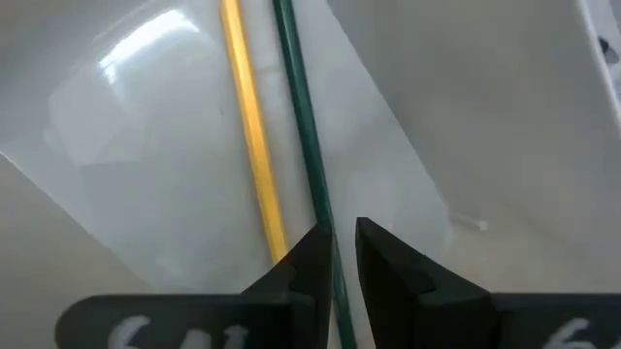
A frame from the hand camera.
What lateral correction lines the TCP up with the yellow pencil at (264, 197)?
Roughly 1.2 in to the left for the yellow pencil at (264, 197).

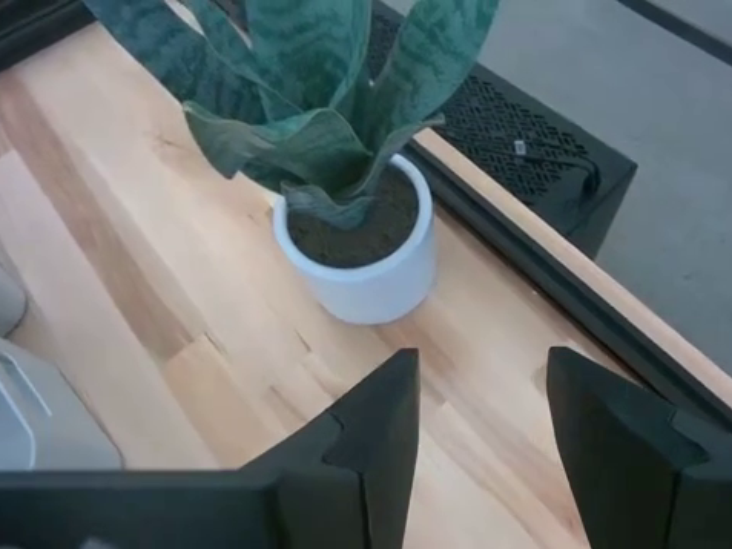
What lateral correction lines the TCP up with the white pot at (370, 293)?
Roughly 1.9 in to the left for the white pot at (370, 293).

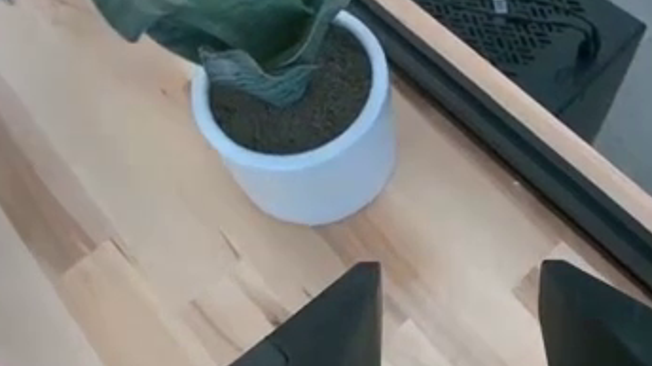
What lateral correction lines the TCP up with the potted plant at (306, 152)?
Roughly 2.2 in to the left for the potted plant at (306, 152).

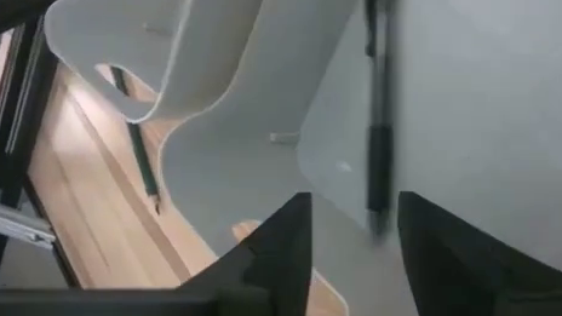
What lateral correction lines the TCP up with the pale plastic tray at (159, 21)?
Roughly 4.9 in to the left for the pale plastic tray at (159, 21).

